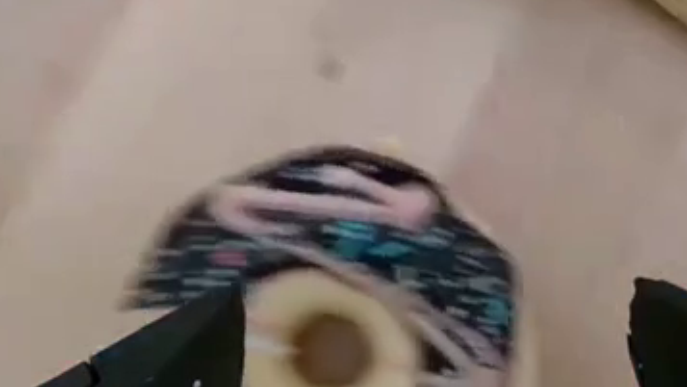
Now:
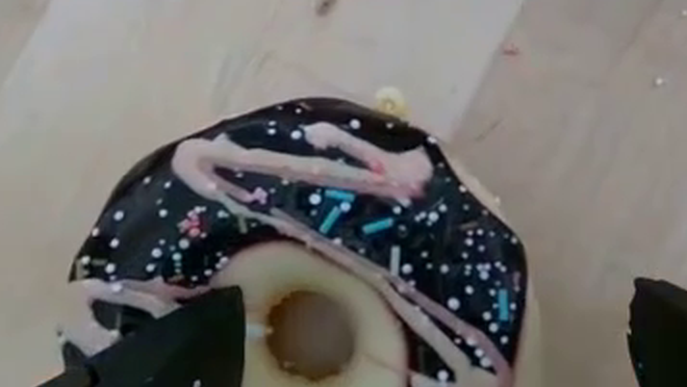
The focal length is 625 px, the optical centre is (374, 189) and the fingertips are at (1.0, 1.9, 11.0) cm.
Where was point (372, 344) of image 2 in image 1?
[386, 351]
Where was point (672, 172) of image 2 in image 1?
[638, 198]
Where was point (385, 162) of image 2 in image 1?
[390, 196]
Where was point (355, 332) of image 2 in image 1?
[371, 341]
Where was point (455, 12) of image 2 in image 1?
[442, 71]
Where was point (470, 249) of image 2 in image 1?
[468, 263]
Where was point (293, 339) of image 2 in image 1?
[321, 350]
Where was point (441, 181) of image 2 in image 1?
[438, 210]
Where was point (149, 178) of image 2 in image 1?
[188, 219]
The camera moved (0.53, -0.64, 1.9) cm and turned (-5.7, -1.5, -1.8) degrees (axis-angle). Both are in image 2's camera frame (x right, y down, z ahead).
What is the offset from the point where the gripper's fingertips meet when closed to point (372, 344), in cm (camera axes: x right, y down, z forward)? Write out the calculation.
In image 1: (386, 351)
Lens distortion: small
Corrected for the turn = (386, 351) rotated by (5.7, 1.5, 1.8) degrees = (398, 287)
Shift in y = 287 − 344 = -57 px
Pixels from centre = 287 − 189 = 98 px
Depth = (focal length × move down − pixels from centre × move ahead) ÷ shift = (625 × (-0.64) − 98 × 1.9) ÷ (-57) = (-400 − 186.2) ÷ (-57) = -586.2 ÷ (-57) = 10.3 cm
Right of the camera = (x − centre x) × depth ÷ focal length = (372 − 374) × 10.3 ÷ 625 = 0.0 cm
Down from the camera = (y − centre y) × depth ÷ focal length = (344 − 189) × 10.3 ÷ 625 = 2.6 cm
Offset = (right, down, depth) − fingertips = (0.0, 2.6, 10.3) − (1.0, 1.9, 11.0) = (-1.0, 0.7, -0.7) cm
Between the fingers? yes
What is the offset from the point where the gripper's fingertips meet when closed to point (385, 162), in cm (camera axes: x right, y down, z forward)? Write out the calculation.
In image 1: (390, 196)
Lens distortion: small
Corrected for the turn = (390, 196) rotated by (5.7, 1.5, 1.8) degrees = (407, 134)
Shift in y = 134 − 162 = -28 px
Pixels from centre = 134 − 189 = -55 px
Depth = (focal length × move down − pixels from centre × move ahead) ÷ shift = (625 × (-0.64) − (-55) × 1.9) ÷ (-28) = (-400 − (-104.5)) ÷ (-28) = -295.5 ÷ (-28) = 10.6 cm
Right of the camera = (x − centre x) × depth ÷ focal length = (385 − 374) × 10.6 ÷ 625 = 0.2 cm
Down from the camera = (y − centre y) × depth ÷ focal length = (162 − 189) × 10.6 ÷ 625 = -0.5 cm
Offset = (right, down, depth) − fingertips = (0.2, -0.5, 10.6) − (1.0, 1.9, 11.0) = (-0.8, -2.4, -0.4) cm
Between the fingers? no
